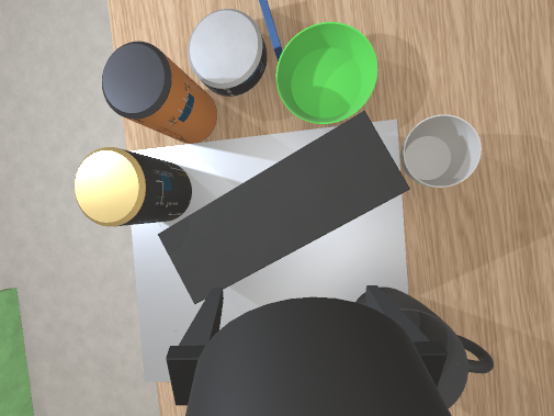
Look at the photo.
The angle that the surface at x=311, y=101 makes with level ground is 0 deg.
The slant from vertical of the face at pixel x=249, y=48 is 90 deg.
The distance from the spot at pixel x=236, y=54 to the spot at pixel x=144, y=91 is 12.3cm.
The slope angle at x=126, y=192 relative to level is 0 deg.
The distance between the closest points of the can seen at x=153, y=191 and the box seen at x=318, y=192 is 2.1cm.
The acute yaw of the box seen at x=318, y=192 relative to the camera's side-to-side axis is 29 deg.
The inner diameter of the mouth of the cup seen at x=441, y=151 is 6.4cm.
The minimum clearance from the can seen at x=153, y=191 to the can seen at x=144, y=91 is 2.8cm.
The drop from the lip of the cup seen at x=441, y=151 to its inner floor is 4.5cm.
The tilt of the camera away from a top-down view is 9 deg.
